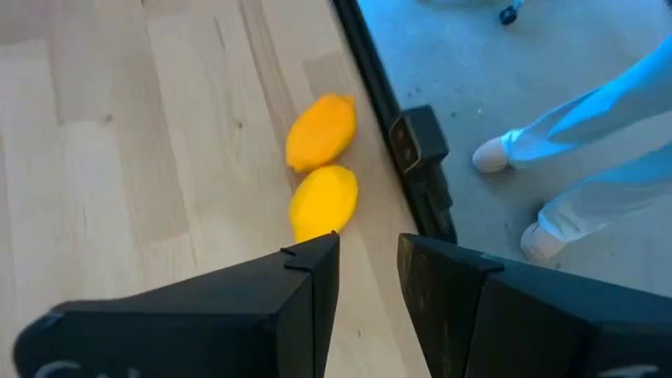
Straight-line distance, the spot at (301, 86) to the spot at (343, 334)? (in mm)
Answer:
236 millimetres.
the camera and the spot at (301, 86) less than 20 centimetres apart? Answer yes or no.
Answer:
No.
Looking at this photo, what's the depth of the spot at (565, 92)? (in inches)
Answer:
45.5 inches.
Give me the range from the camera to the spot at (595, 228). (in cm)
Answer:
87.4 centimetres.
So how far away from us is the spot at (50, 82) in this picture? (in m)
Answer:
0.324 metres.
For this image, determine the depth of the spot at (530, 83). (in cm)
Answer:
115.8 centimetres.
